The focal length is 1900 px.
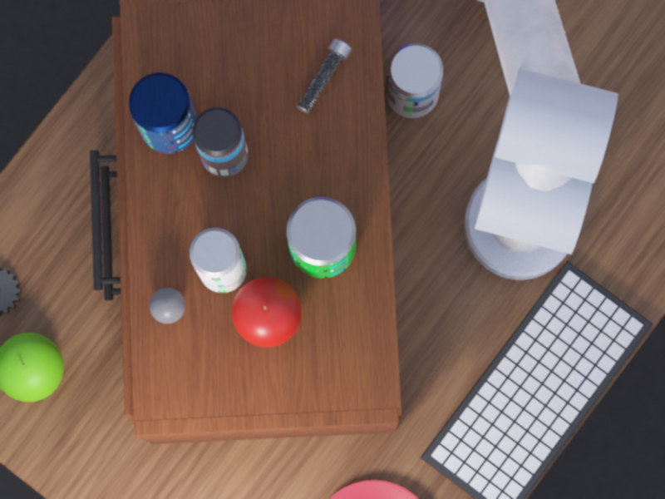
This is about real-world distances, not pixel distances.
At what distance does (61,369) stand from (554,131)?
666mm

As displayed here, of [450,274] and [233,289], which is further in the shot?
[450,274]

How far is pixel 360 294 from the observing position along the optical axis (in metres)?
2.128

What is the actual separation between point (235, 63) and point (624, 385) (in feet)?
3.957

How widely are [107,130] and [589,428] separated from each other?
1116 millimetres

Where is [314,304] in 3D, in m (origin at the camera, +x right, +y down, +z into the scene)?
(-0.020, 0.062, 2.127)

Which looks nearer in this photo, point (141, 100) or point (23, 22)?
point (141, 100)

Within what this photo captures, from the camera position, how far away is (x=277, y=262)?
213.4 centimetres

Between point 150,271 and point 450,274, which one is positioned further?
point 450,274

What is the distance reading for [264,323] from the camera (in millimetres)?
2056

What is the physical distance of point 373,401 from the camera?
6.923 ft

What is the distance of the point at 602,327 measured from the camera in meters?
2.310

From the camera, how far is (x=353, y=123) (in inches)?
84.94

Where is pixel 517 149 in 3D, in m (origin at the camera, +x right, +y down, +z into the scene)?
(0.202, -0.109, 2.070)

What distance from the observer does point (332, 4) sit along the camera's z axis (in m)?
2.178

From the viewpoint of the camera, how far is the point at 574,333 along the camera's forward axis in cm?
230.9

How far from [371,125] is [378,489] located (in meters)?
0.448
